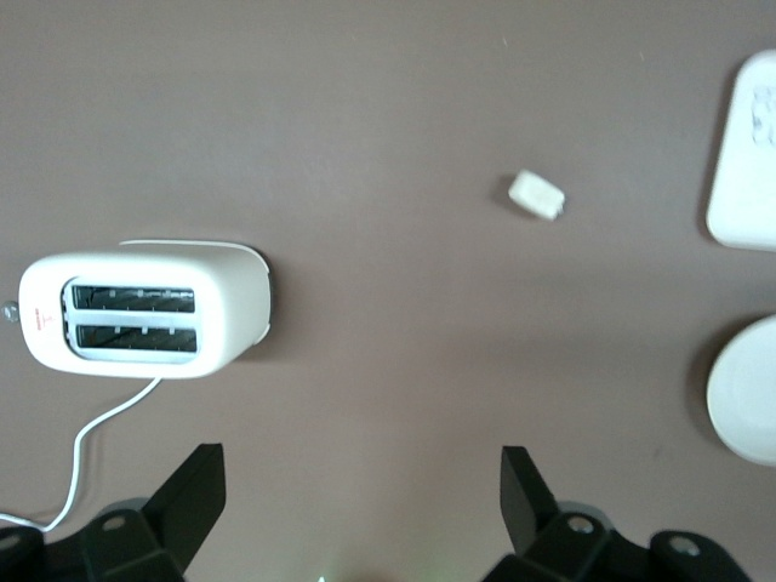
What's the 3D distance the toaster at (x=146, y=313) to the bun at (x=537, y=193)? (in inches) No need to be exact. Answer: 18
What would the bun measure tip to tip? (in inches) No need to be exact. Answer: 3
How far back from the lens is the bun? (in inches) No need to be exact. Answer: 21
